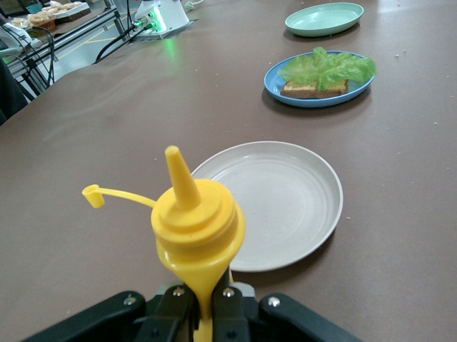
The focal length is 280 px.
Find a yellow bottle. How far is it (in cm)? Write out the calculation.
Position in the image: (197, 217)
Edges: (159, 256), (233, 199)
Size in pixels = sqrt((233 - 159)^2 + (256 - 199)^2) = 93 px
Real size: about 4.2 cm
Distance from the camera = focal length * real size / size in pixels = 280 * 4.2 / 93 = 12.6 cm
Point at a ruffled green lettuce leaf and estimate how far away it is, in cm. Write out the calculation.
Position in the image: (321, 67)
Edges: (289, 62), (369, 78)
Size in pixels = sqrt((369 - 289)^2 + (78 - 62)^2) = 82 px
Real size: about 14.8 cm
Distance from the camera = focal length * real size / size in pixels = 280 * 14.8 / 82 = 50.5 cm
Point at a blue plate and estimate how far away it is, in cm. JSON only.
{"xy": [273, 81], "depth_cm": 55.0}
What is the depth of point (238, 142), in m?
0.456
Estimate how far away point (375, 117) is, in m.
0.431
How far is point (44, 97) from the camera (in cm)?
80.4
